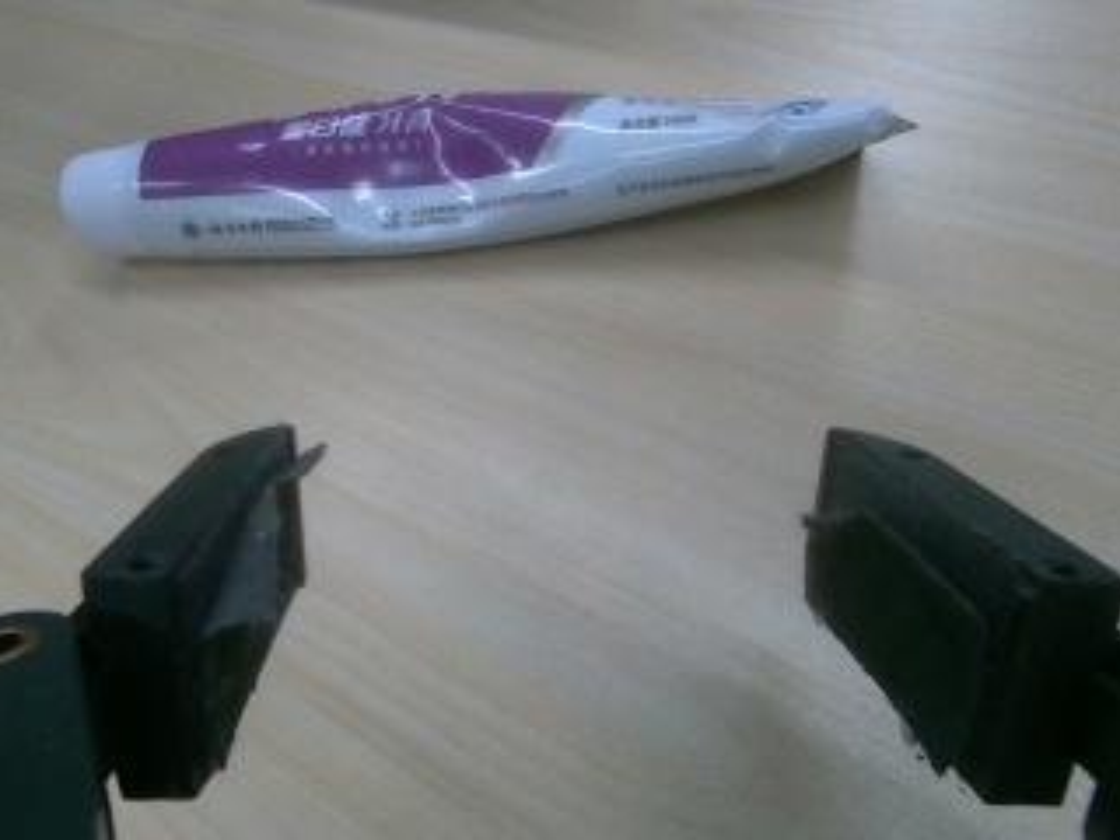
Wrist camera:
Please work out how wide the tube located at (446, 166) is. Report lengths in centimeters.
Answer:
3.5
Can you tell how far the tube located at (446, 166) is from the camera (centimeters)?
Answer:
17.9
